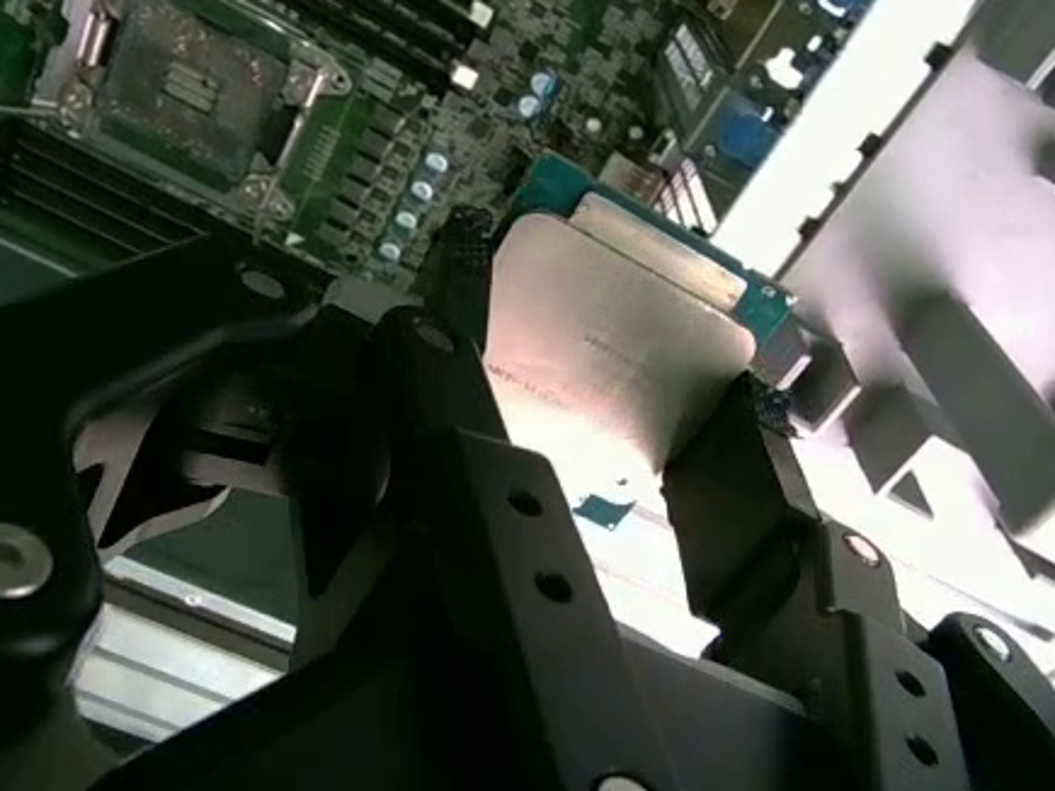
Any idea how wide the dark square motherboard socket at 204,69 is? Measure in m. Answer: roughly 0.058 m
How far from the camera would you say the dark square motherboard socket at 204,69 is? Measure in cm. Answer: roughly 34.9 cm
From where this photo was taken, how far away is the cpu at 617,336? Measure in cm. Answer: roughly 14.6 cm
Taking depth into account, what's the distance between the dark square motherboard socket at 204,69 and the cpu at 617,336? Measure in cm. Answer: roughly 26.7 cm
